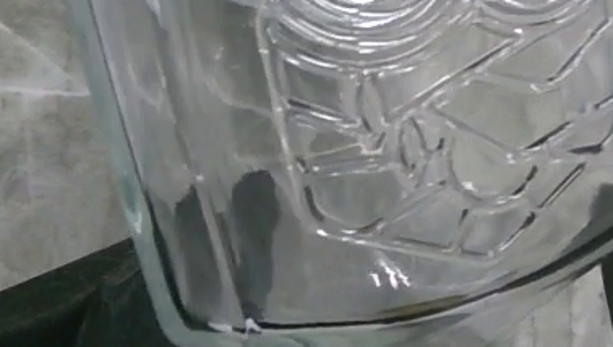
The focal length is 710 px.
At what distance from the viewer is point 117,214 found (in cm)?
18.0

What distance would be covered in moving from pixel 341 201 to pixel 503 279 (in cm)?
2.1

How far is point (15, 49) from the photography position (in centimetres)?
17.1

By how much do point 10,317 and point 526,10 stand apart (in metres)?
0.067

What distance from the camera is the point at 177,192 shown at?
0.076m

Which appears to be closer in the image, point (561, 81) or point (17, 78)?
point (561, 81)

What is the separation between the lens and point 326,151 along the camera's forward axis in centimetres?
6.9

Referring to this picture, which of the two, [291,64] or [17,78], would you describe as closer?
[291,64]

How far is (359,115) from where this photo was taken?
68 mm

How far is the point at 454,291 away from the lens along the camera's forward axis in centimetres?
7.6

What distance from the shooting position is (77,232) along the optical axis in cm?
18.1

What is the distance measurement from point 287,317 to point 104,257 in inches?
1.74

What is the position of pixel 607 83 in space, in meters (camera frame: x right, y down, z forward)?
(0.032, -0.009, 0.070)

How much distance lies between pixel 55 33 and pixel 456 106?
12.6 cm

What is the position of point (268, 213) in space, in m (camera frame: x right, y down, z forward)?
(-0.003, 0.004, 0.073)

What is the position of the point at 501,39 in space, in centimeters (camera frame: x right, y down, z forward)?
(1.9, -1.3, 6.7)

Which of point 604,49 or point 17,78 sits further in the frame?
point 17,78

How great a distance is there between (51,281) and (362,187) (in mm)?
52

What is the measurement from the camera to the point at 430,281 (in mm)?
76

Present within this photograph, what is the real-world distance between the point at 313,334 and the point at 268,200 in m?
0.017

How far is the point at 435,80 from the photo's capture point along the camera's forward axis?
6.7 centimetres
